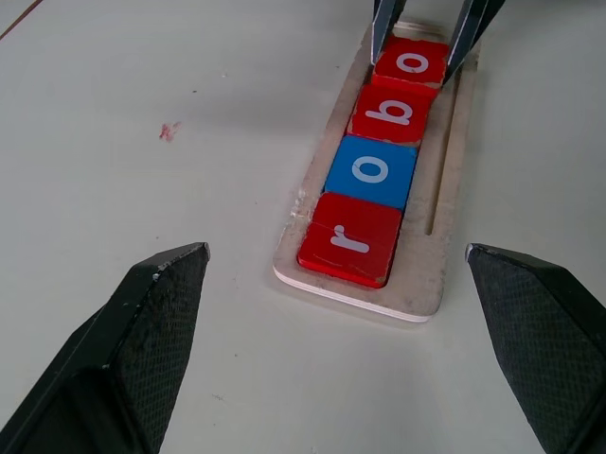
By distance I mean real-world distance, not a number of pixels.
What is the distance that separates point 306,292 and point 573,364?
0.080 m

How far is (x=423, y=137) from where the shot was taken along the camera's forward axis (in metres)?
0.158

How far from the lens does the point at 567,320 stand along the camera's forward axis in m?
0.064

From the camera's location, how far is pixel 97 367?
55mm

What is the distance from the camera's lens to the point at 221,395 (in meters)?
0.114

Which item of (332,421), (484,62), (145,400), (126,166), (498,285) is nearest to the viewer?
(145,400)

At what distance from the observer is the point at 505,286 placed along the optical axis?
0.271 feet

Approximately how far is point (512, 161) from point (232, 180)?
116 millimetres

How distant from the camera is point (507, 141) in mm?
160

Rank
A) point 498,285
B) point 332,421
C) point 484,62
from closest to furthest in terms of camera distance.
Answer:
1. point 498,285
2. point 332,421
3. point 484,62

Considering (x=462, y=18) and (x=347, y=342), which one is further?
(x=462, y=18)

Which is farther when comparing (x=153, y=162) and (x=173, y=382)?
(x=153, y=162)

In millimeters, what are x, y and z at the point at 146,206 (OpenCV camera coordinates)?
(-62, -9, 147)

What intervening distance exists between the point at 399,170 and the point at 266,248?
2.32 inches

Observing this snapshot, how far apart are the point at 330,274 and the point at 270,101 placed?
91 mm

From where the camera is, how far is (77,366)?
55 millimetres

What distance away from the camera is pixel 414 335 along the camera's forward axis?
12.3 centimetres

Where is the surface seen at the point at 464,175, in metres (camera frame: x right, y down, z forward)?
(0.065, -0.022, 0.152)

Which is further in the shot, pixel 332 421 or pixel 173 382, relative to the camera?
pixel 332 421

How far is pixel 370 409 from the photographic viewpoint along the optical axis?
114 millimetres

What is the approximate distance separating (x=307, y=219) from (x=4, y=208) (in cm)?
12.0

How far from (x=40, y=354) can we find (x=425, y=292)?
127 mm

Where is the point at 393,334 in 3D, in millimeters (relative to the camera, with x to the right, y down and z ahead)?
(29, 34, 123)
